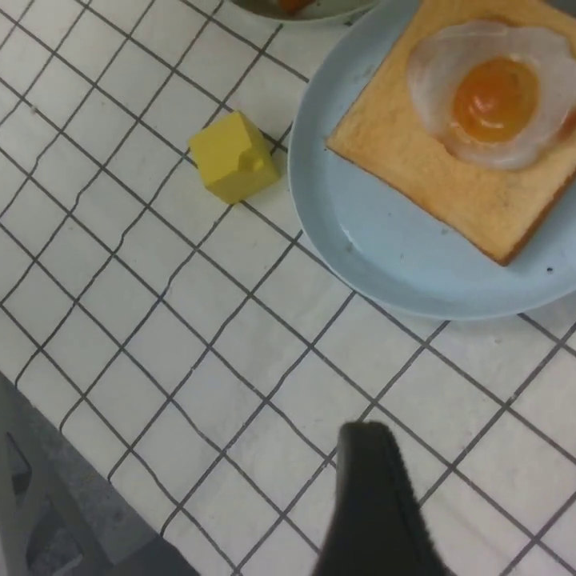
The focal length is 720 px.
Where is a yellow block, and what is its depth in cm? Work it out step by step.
Location: (230, 154)
Edge pixels: (213, 123), (252, 193)
Apparent span = sqrt((252 - 213)^2 + (193 - 123)^2) = 80 px
True span: about 4.6 cm
Depth = focal length * true span / apparent span = 720 * 4.6 / 80 = 41.4 cm
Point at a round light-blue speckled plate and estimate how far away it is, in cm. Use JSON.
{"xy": [409, 262], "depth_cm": 38.8}
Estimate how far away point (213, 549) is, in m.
0.403
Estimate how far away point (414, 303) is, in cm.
37.1
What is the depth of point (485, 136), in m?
0.355
